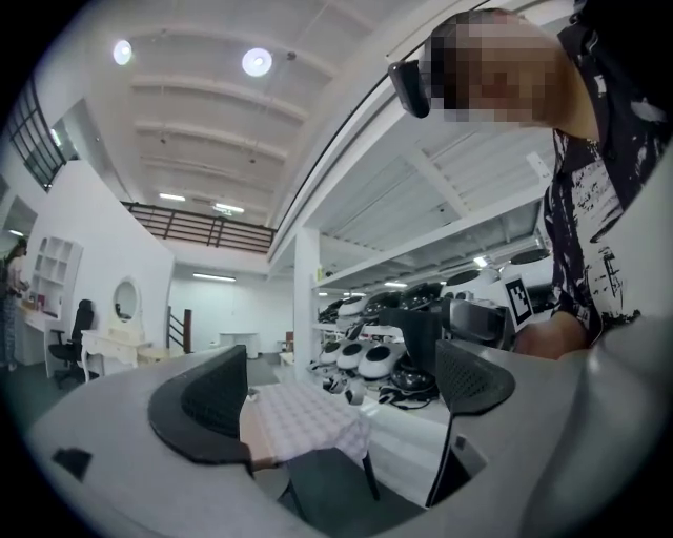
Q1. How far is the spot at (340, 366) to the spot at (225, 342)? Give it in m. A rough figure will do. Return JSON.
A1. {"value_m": 4.4}

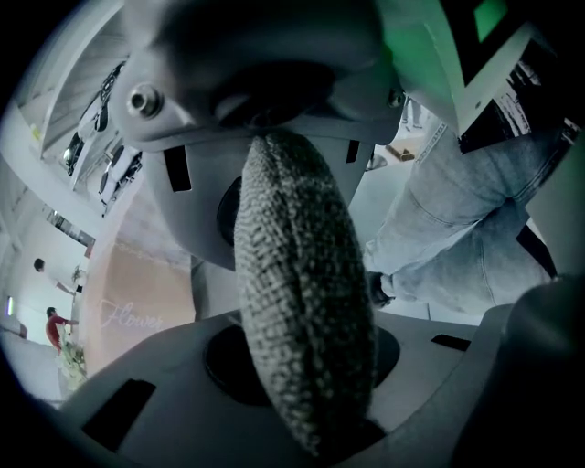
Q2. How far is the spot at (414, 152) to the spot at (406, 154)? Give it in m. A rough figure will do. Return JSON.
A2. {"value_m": 0.1}

